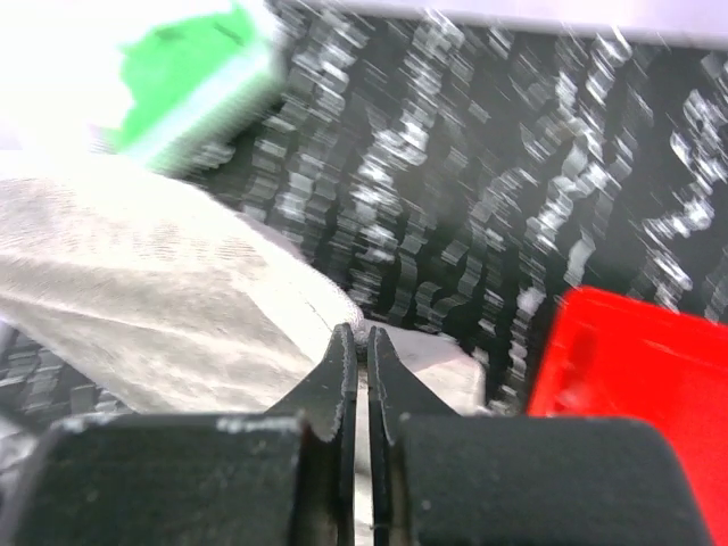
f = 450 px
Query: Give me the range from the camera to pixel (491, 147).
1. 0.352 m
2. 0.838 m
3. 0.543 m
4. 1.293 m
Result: 3
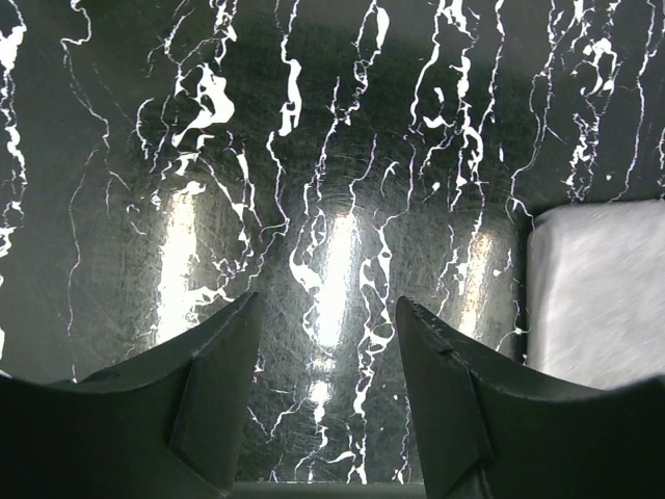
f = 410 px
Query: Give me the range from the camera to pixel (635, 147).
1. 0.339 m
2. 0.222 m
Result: 1
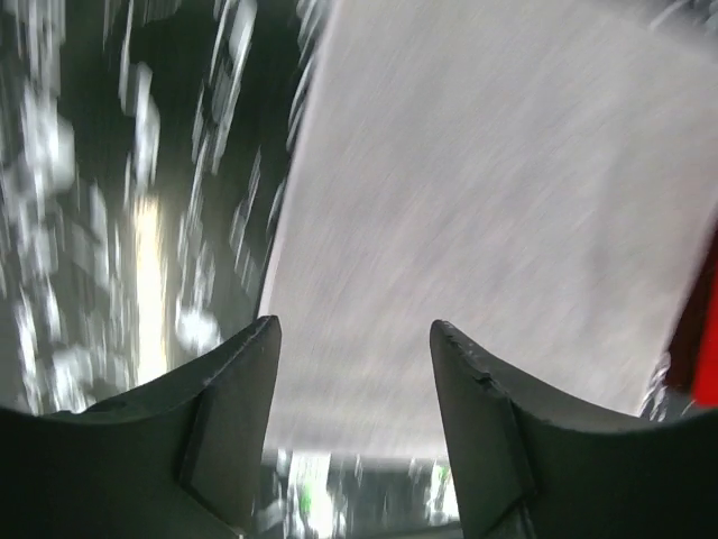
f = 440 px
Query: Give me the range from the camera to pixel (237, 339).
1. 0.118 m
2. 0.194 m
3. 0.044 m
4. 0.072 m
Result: 1
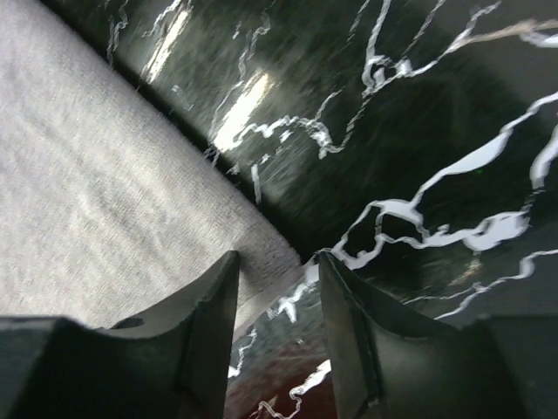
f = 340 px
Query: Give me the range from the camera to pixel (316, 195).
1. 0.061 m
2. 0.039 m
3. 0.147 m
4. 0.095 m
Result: 3
